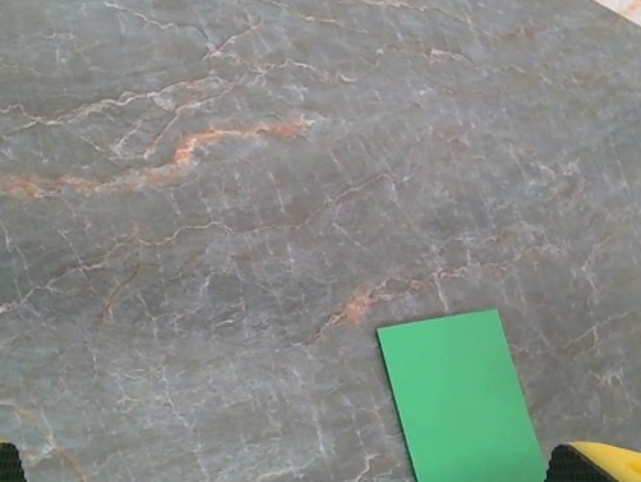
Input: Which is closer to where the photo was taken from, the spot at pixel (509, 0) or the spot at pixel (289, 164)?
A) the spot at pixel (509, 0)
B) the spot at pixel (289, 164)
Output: B
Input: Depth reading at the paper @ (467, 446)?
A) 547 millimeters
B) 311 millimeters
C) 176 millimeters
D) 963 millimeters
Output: B
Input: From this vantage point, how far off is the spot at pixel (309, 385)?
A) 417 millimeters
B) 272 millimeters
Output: B
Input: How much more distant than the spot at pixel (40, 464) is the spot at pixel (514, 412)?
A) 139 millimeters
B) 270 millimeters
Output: A
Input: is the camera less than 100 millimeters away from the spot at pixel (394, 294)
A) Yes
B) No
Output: B
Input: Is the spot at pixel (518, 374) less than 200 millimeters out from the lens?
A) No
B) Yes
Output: A
